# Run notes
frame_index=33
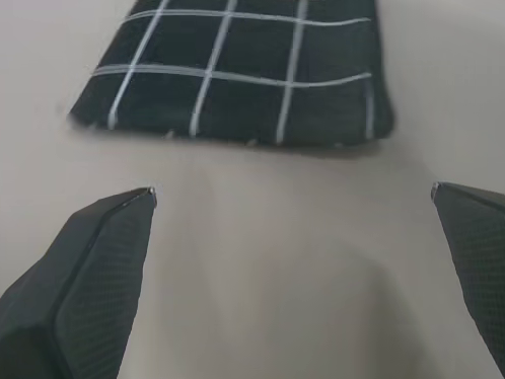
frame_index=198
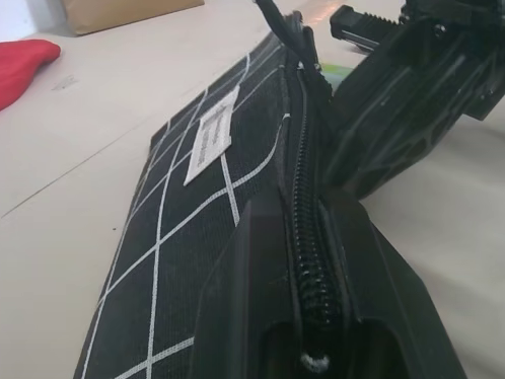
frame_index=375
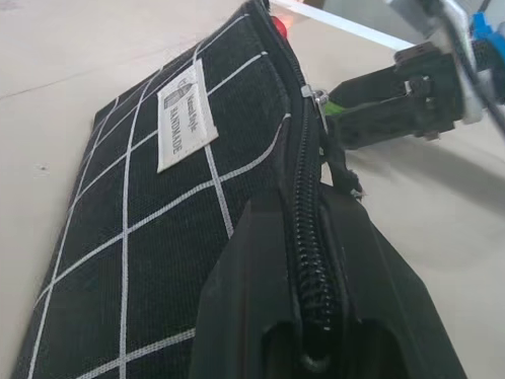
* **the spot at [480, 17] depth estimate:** 249 mm
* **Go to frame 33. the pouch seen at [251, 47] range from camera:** 149 mm
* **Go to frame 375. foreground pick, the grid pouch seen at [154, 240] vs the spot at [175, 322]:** the spot at [175, 322]
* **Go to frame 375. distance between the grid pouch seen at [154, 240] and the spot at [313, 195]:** 74 mm
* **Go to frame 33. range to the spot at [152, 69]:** 148 mm
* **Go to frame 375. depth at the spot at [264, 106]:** 132 mm
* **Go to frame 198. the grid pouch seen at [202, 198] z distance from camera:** 140 mm
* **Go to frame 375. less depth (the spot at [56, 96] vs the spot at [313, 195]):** the spot at [313, 195]
